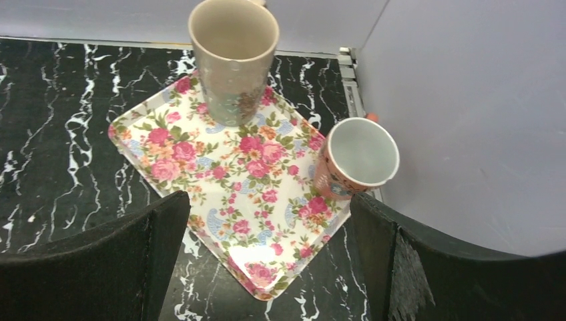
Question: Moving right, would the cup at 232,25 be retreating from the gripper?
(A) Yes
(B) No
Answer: (B) No

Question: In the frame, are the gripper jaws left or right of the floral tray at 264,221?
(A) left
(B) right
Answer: (B) right

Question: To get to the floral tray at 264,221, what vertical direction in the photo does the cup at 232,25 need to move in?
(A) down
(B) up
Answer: (A) down

